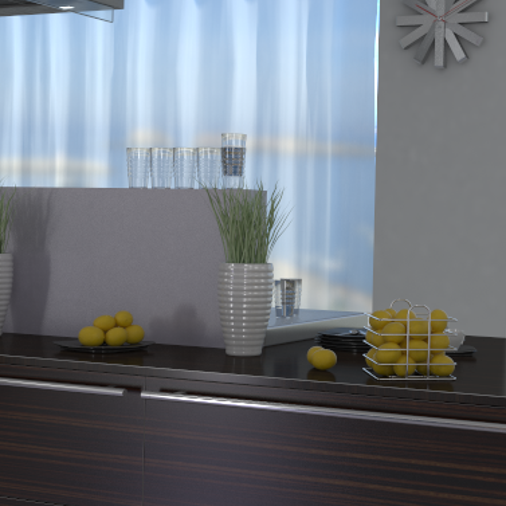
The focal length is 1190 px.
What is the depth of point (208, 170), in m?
3.385
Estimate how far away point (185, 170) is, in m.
3.417
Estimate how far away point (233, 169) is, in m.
3.353
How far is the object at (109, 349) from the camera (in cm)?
324.3
